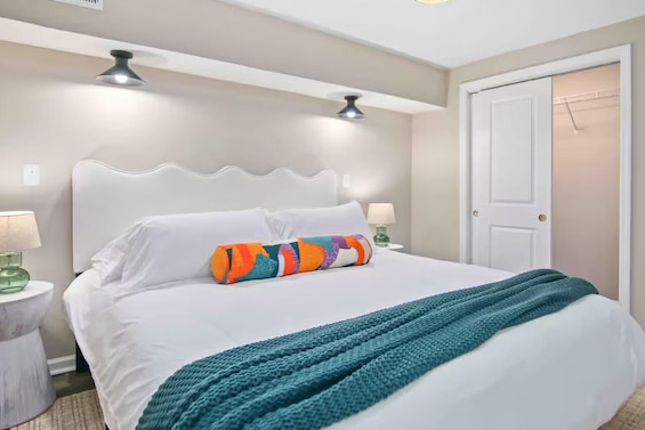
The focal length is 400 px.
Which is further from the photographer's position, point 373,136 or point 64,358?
point 373,136

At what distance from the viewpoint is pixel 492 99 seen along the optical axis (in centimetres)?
361

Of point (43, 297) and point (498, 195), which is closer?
point (43, 297)

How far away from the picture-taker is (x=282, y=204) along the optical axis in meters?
3.13

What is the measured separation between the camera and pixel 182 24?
232cm

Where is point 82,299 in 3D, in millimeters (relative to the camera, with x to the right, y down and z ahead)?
(-1196, 421, 1946)

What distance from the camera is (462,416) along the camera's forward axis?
3.25ft

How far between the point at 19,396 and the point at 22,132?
1379mm

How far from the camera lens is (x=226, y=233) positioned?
7.34 ft

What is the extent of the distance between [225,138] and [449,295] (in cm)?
199

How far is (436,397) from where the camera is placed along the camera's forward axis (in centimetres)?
100

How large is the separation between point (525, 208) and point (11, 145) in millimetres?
3691

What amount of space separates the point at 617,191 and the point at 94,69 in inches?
174

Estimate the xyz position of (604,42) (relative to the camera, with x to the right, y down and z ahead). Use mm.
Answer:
(2018, -1235, 2914)

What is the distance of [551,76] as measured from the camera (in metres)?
3.25

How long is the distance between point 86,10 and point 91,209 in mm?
1074

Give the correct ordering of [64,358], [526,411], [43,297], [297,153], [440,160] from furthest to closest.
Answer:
[440,160] → [297,153] → [64,358] → [43,297] → [526,411]

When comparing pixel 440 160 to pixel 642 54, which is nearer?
pixel 642 54

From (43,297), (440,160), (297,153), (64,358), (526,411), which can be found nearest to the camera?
(526,411)

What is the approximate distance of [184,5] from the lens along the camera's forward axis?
7.62ft

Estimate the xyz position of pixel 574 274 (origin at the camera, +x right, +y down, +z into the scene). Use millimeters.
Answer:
(2533, 597, 4067)

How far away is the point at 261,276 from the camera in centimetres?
210

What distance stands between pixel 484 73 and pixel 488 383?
320 cm
